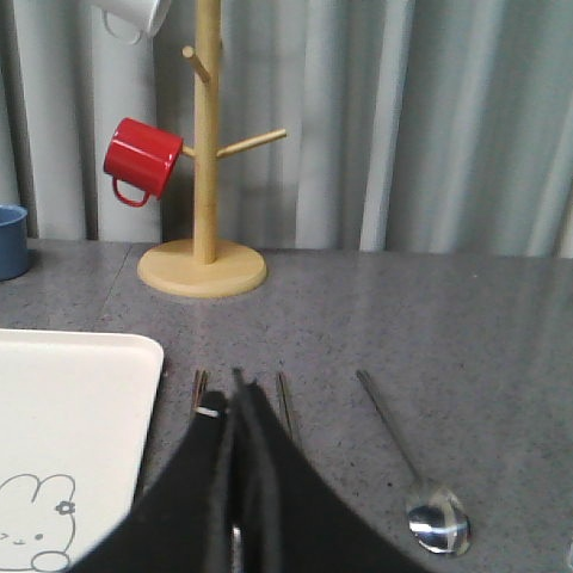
whats the distance gripper tips -> the spoon at pixel 412,458
A. 32.9 centimeters
B. 23.1 centimeters
A
